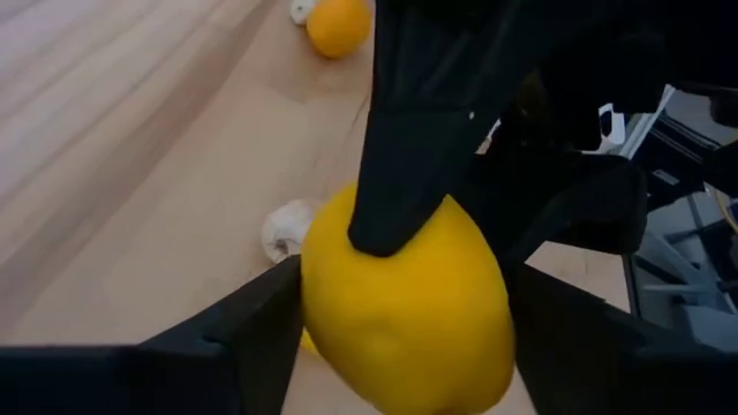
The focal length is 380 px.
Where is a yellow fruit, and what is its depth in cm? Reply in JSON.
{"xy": [408, 321], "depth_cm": 7.2}
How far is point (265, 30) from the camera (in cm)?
36.5
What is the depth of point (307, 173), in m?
0.304
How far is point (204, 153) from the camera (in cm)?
27.6
